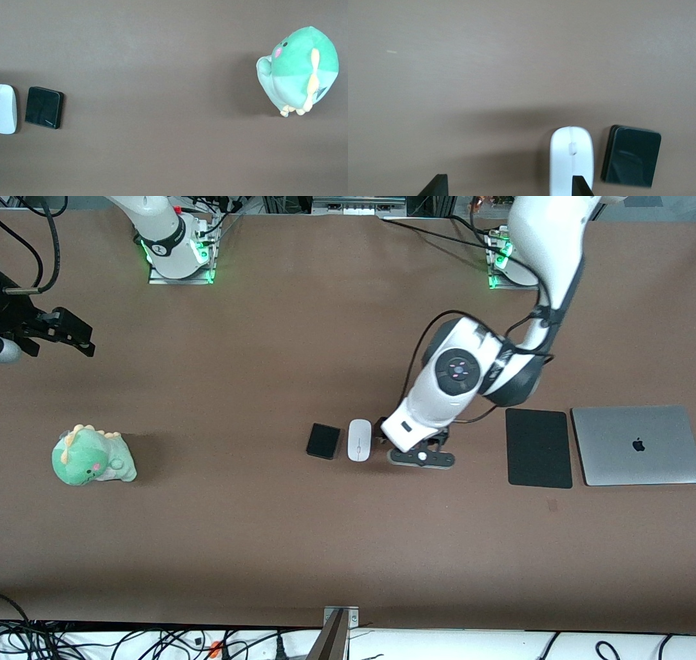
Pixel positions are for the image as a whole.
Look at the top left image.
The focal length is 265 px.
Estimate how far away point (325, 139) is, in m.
0.581
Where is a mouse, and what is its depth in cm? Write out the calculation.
Position in the image: (5, 108)
Edge pixels: (5, 84), (5, 134)
Span in the image = 134 − 84 = 50 px
Real span ≈ 11.4 cm
Distance from the camera = focal length × real span ÷ span in the image = 265 × 11.4 ÷ 50 = 60.4 cm
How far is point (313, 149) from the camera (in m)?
0.585
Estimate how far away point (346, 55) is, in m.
0.557
